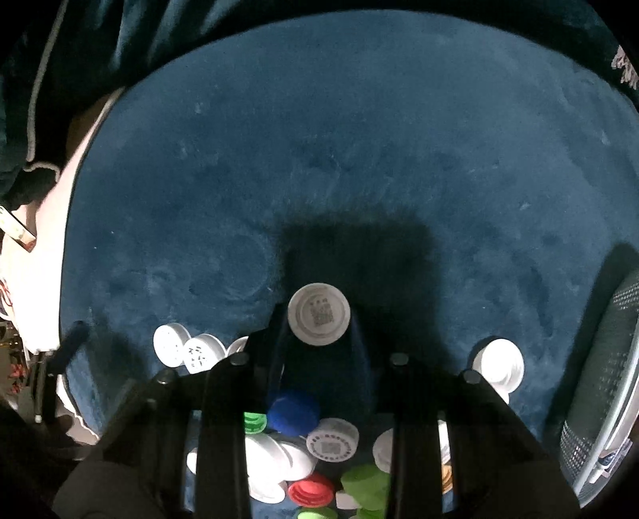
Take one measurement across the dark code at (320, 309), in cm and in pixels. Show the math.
Physical size ≈ 1.3 cm
Opposite edges: (318, 299), (324, 324)
Size in pixels = √((324 − 318)² + (324 − 299)²) = 26 px
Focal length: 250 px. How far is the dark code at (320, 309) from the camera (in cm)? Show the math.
Distance from the camera = focal length × physical size ÷ size in pixels = 250 × 1.3 ÷ 26 = 12.5 cm
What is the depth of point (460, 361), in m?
0.130
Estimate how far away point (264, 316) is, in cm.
15.3
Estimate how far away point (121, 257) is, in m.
0.180
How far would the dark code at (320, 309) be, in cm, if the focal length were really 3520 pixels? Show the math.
Distance from the camera = focal length × physical size ÷ size in pixels = 3520 × 1.3 ÷ 26 = 176.0 cm
